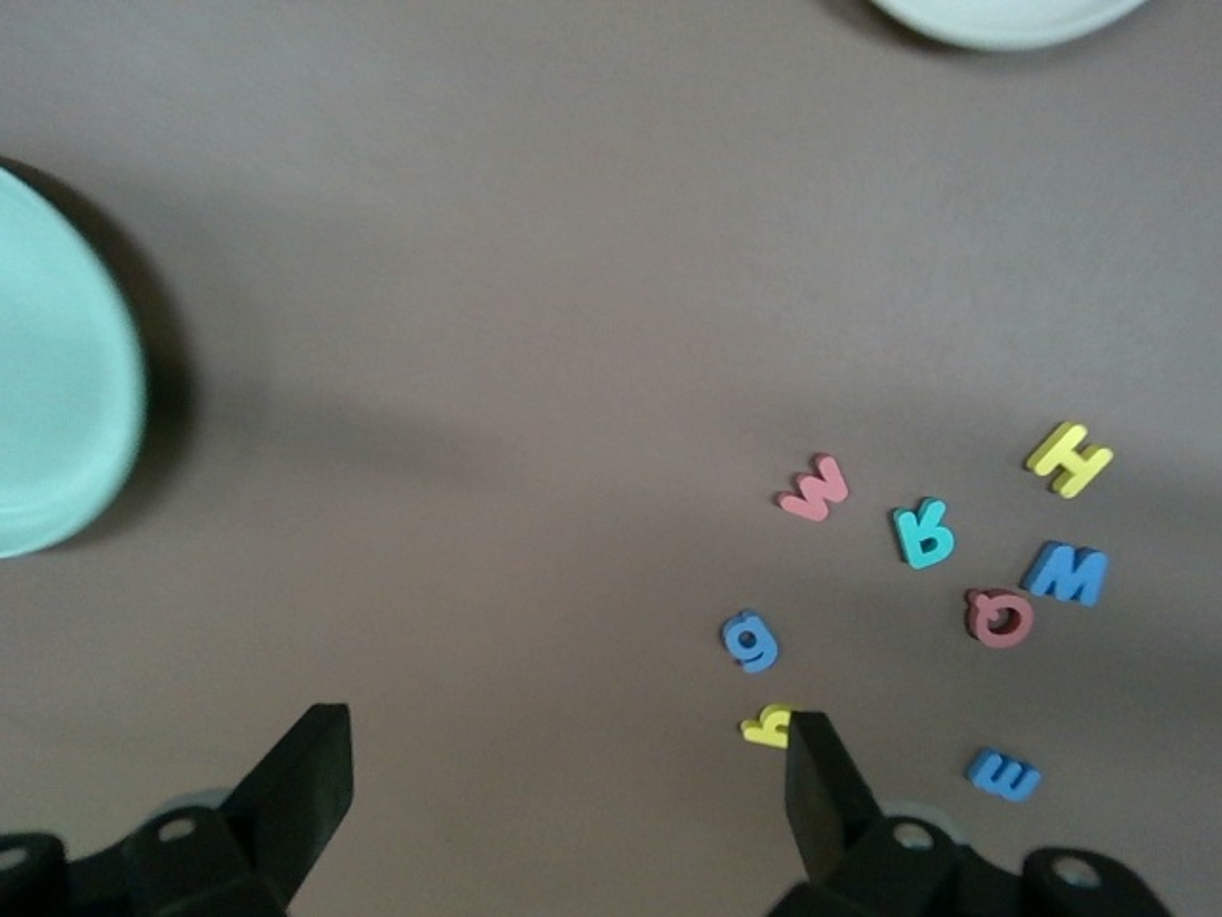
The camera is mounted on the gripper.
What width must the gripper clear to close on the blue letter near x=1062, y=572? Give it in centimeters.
4.0
